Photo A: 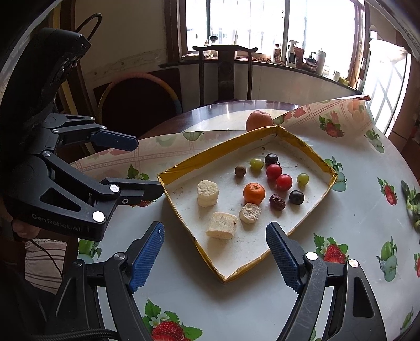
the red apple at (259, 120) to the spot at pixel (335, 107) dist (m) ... 0.27
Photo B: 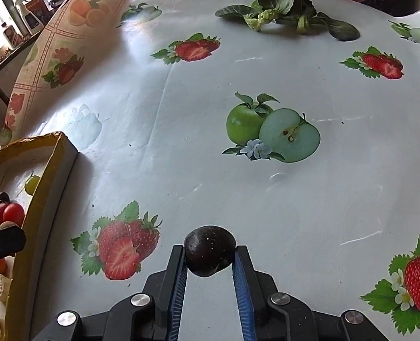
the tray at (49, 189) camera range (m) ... 0.22
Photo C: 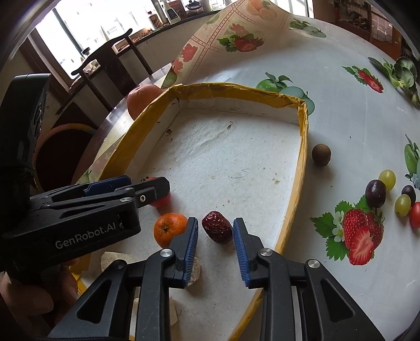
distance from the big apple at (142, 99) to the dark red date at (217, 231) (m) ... 0.22
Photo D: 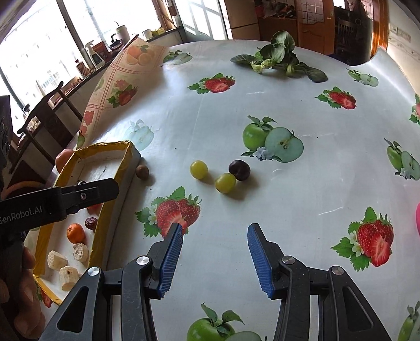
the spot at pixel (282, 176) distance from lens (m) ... 0.21
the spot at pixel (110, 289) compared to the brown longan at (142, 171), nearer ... spot at pixel (110, 289)
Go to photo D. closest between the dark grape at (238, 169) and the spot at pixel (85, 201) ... spot at pixel (85, 201)
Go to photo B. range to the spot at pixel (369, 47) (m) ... 0.26
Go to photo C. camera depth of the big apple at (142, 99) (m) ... 0.21
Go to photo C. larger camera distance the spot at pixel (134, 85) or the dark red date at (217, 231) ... spot at pixel (134, 85)
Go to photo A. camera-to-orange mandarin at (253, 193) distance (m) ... 0.24
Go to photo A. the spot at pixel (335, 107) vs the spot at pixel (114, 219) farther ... spot at pixel (335, 107)
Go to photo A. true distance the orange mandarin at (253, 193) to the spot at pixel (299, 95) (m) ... 1.38
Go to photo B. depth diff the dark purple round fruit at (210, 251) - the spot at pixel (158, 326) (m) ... 0.04
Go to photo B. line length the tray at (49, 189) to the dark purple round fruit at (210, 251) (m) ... 0.20
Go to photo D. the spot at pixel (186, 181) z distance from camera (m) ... 0.24
